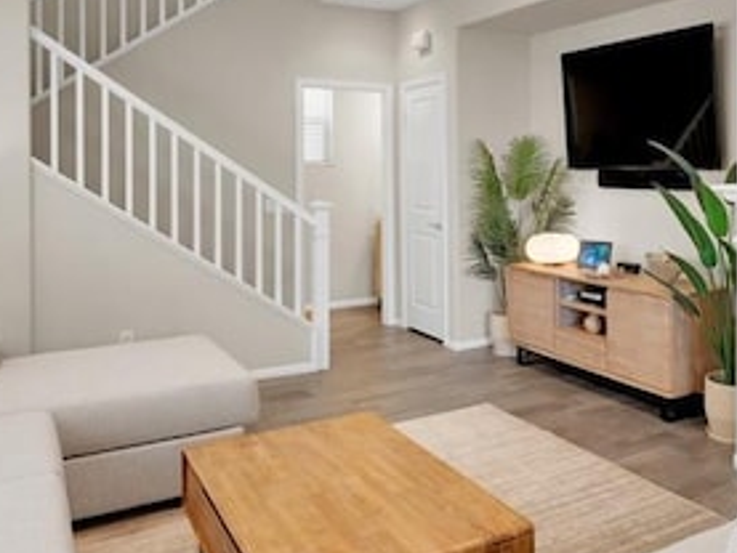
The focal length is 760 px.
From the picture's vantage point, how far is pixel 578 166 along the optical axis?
4895 mm

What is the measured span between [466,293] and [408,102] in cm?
170

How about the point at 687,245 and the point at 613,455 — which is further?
the point at 687,245

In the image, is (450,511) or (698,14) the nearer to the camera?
(450,511)

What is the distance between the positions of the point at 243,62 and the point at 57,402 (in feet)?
12.2

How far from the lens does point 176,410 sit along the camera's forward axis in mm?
3358

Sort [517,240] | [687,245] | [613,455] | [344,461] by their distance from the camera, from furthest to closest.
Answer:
[517,240] → [687,245] → [613,455] → [344,461]

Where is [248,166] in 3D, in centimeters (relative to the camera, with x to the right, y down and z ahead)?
(-90, -92, 648)

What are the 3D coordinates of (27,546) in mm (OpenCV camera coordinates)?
(-740, 600, 2114)

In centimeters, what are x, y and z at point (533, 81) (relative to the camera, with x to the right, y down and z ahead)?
(124, -147, 553)

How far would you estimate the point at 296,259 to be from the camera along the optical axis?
17.1 ft

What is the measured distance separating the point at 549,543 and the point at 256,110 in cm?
460

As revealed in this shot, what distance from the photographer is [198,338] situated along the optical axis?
4245mm

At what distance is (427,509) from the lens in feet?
7.07

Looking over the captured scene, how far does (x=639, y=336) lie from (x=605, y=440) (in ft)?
2.12

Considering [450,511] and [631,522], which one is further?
[631,522]

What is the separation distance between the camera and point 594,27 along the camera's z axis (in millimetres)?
4778

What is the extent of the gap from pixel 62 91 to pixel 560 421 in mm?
4139

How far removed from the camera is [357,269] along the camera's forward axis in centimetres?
769

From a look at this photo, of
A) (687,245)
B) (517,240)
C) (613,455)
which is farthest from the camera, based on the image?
(517,240)

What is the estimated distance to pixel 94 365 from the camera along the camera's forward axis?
3779 millimetres

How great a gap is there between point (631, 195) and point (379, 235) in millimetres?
3357

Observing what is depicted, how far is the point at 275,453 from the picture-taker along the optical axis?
2.68 meters
